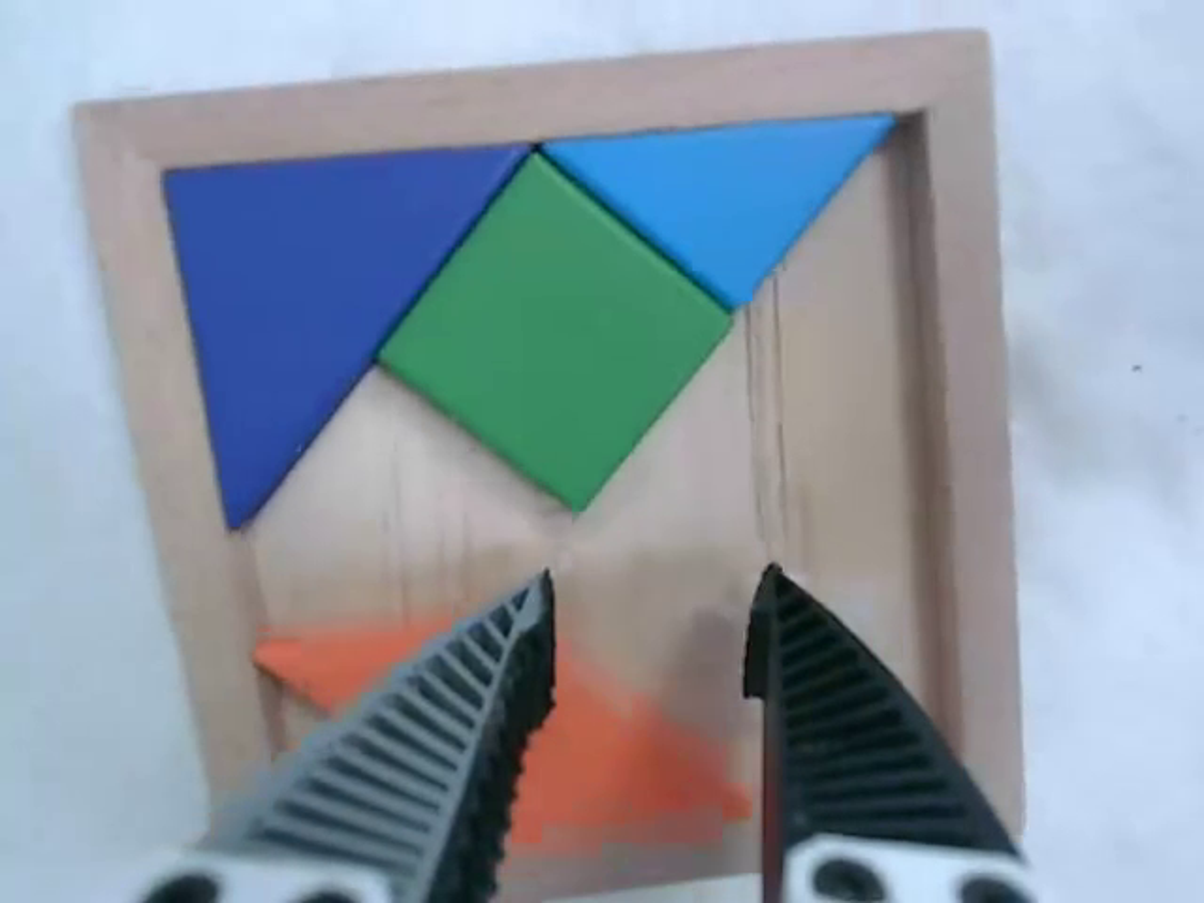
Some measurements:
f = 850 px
**Where, right or left, would the square wooden tray at x=960, y=377 be in a top-bottom flipped copy of the picture?
[1] right
[2] left**
[1] right

**Suppose the picture is mirrored left-to-right. Is the dark blue triangle at x=283, y=301 then to the right or left of the light blue triangle at x=725, y=179?
[1] right
[2] left**
[1] right

**If columns are counted from the image's left edge, is the dark blue triangle at x=283, y=301's column number minus the green square's positive or negative?
[1] positive
[2] negative**
[2] negative

